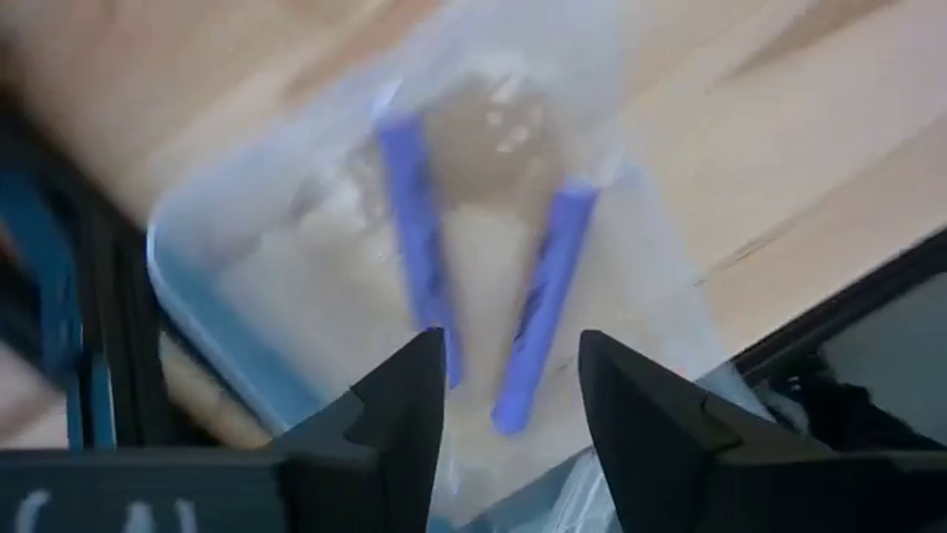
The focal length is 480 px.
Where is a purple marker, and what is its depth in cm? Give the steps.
Pixel: (573, 199)
Endpoints: (525, 303), (559, 313)
Size in pixels = sqrt((559 - 525)^2 + (313 - 303)^2) = 35 px
Actual size: about 1.5 cm
Distance from the camera = focal length * actual size / size in pixels = 480 * 1.5 / 35 = 20.6 cm
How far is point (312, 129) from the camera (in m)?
0.199
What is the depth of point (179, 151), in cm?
19.8
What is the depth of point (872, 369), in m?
0.257
